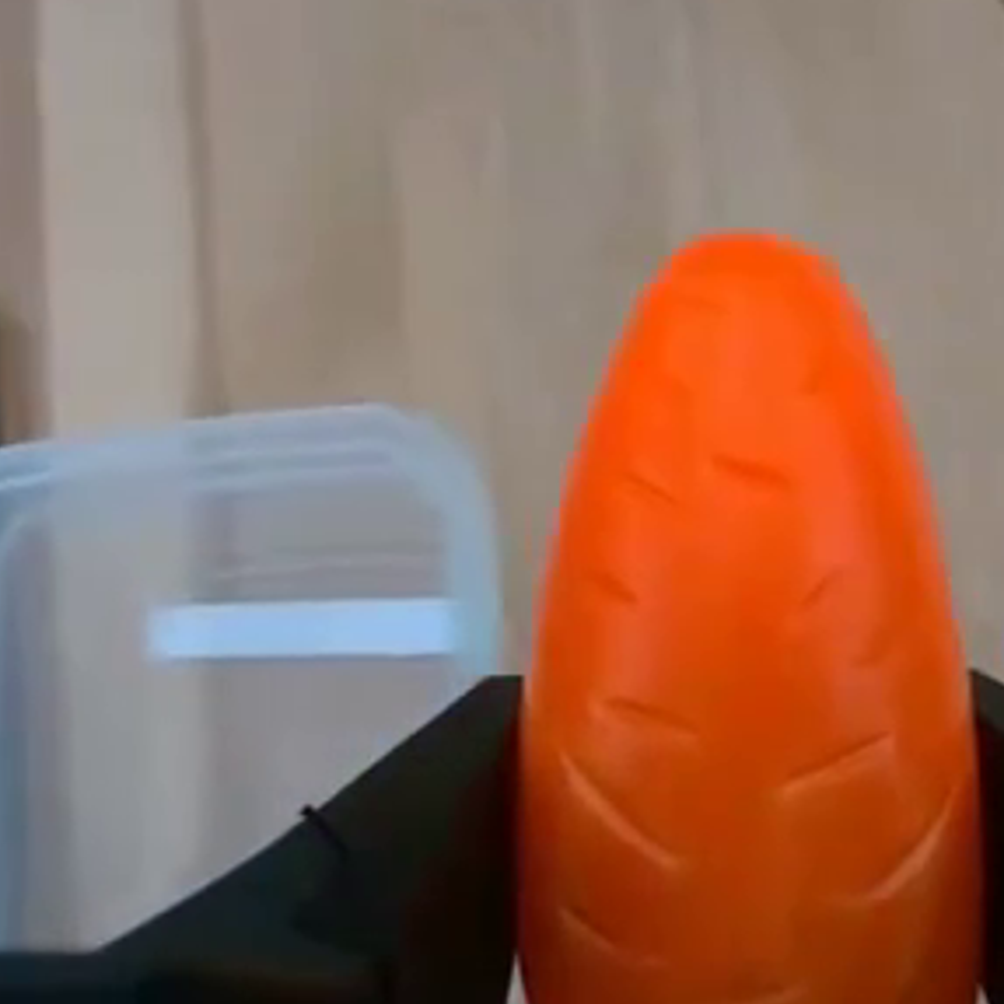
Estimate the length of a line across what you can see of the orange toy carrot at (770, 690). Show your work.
Actual size ≈ 3.2 cm
Edge pixels: (526, 690), (963, 690)
Size in the image = 963 - 526 = 437 px
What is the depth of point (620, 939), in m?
0.075
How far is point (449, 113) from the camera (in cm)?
25.4
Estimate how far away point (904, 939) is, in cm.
7.4
